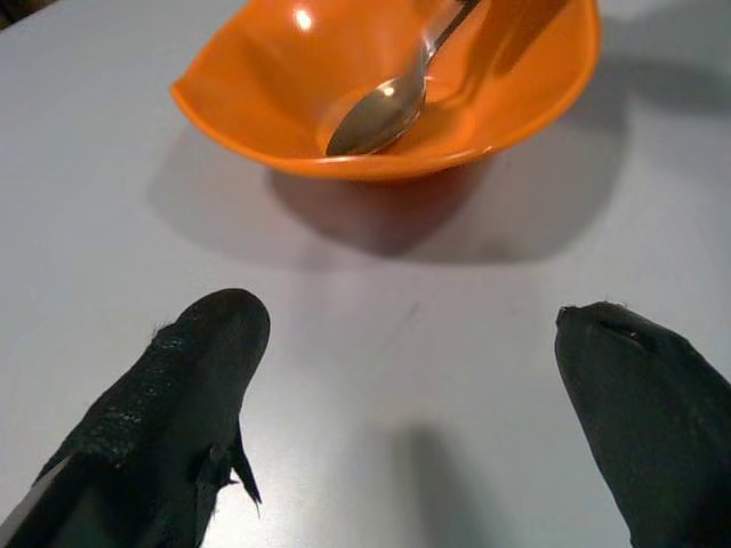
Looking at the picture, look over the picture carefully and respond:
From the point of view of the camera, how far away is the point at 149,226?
0.242m

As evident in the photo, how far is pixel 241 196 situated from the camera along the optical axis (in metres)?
0.243

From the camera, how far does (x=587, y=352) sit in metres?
0.089

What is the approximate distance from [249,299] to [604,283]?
0.148m

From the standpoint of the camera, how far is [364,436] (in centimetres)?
16.6

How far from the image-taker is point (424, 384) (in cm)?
17.3

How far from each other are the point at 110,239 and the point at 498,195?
0.196 metres

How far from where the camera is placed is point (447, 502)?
0.493 ft

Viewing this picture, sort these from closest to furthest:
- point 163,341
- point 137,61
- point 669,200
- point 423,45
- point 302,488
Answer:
point 163,341 → point 302,488 → point 669,200 → point 423,45 → point 137,61

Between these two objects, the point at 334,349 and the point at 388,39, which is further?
the point at 388,39

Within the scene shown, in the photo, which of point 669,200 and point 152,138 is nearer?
point 669,200

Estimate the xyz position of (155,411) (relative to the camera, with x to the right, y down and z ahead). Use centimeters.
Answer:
(-2.8, 1.8, 6.2)

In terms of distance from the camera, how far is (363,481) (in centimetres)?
15.8

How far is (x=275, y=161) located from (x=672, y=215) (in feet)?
0.544

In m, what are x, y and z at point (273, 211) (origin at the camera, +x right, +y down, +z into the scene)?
(-0.048, -0.031, 0.234)

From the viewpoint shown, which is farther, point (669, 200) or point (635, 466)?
point (669, 200)

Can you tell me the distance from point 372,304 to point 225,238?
85 mm

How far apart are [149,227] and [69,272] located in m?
0.044

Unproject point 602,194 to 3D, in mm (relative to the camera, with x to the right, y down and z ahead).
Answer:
(104, -36, 208)

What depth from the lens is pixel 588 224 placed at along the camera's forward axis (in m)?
0.201

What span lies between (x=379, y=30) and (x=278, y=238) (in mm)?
140

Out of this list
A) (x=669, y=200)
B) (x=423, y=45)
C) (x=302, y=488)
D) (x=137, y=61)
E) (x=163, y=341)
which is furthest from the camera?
(x=137, y=61)

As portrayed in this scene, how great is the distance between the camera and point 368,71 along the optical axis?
0.909ft
